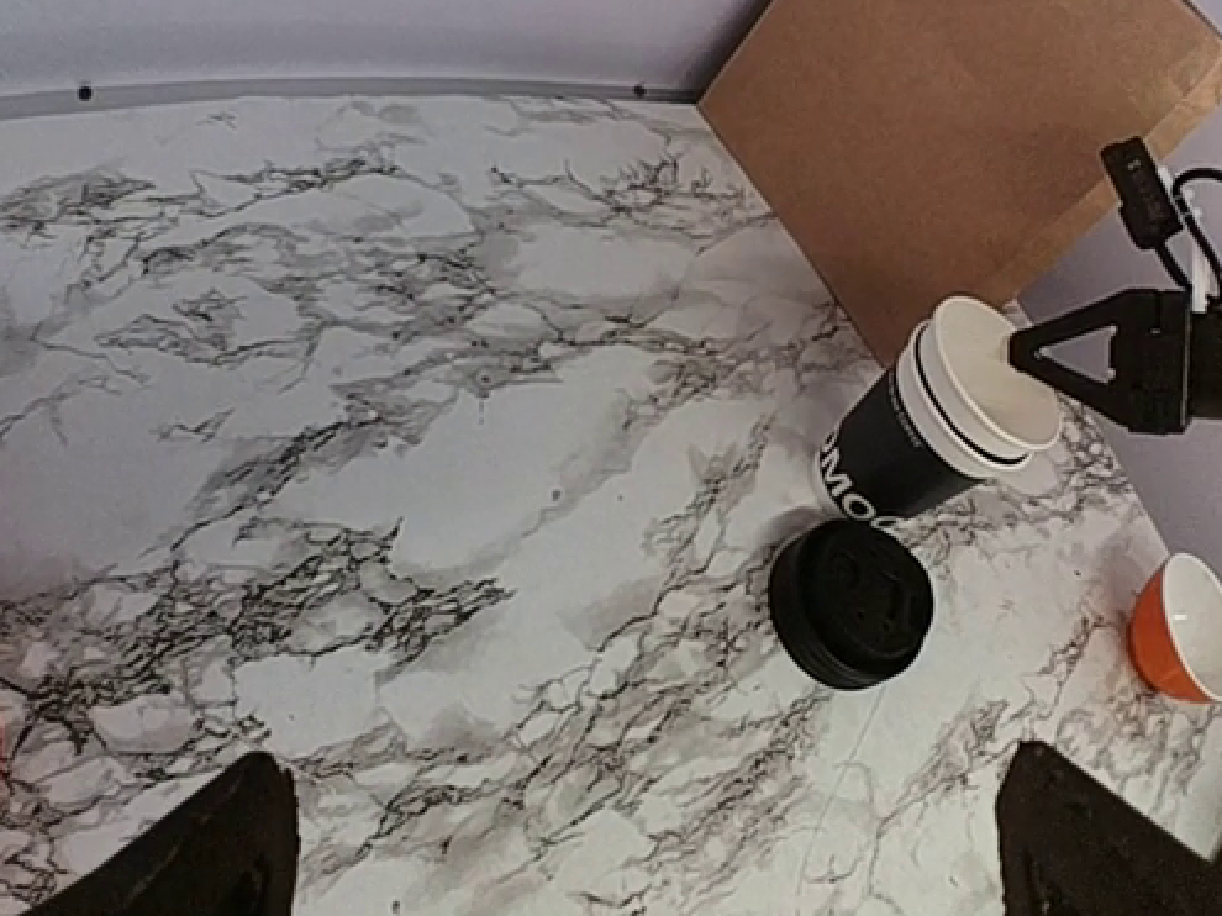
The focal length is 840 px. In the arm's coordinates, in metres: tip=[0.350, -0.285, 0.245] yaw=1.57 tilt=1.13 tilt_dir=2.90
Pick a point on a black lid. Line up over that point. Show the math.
Black lid: pixel (850, 591)
Where the gripper would land: (362, 862)
Offset right in the image: about 0.216 m
Offset up in the image: about 0.136 m
Image right, in the arm's axes = (cos(yaw), sin(yaw)) = (cos(1.57), sin(1.57)) = (0.001, 1.000)
Image up, in the arm's axes = (-sin(yaw), cos(yaw)) = (-1.000, 0.001)
Move = offset right * image right + offset up * image up = 0.216 * (0.001, 1.000) + 0.136 * (-1.000, 0.001) = (-0.136, 0.216) m
Goal = tip + move = (0.350, -0.285) + (-0.136, 0.216) = (0.214, -0.069) m
Distance to move = sqrt((-0.136)^2 + 0.216^2) = 0.255 m
Lined up before the move (within 0.02 m)? 0.255 >= 0.02, so no
